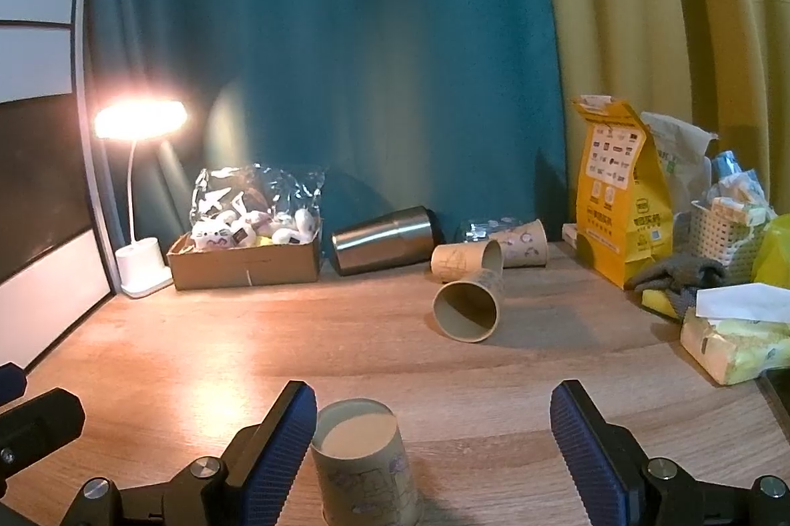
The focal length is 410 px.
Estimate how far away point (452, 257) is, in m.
0.559
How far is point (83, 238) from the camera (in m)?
0.507
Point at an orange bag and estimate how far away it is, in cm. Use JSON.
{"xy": [616, 204], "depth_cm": 51.0}
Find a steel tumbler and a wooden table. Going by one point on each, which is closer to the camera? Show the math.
Steel tumbler: at (383, 241), depth ≈ 62.3 cm
Wooden table: at (573, 367), depth ≈ 39.0 cm
Compare the depths: 39.0 < 62.3
Closer to the camera: wooden table
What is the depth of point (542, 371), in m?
0.389
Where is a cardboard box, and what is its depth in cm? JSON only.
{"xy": [246, 257], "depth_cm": 58.6}
